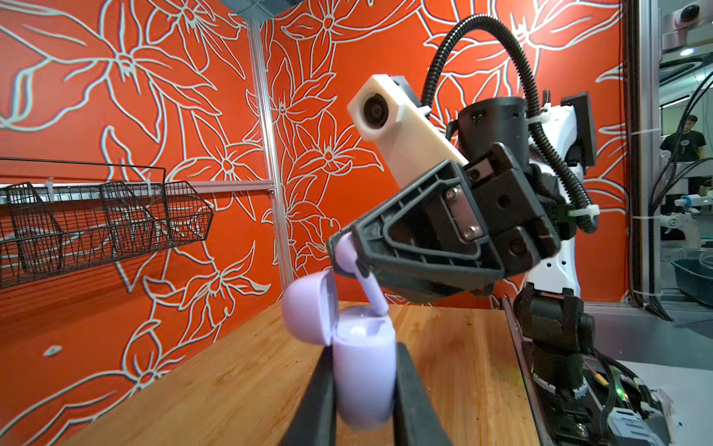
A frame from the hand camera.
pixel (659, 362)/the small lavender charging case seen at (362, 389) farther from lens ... pixel (659, 362)
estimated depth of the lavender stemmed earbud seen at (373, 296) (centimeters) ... 9.4
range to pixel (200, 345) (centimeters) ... 66.4
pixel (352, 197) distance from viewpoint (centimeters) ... 84.1
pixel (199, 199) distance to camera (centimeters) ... 67.9
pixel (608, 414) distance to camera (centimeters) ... 32.4
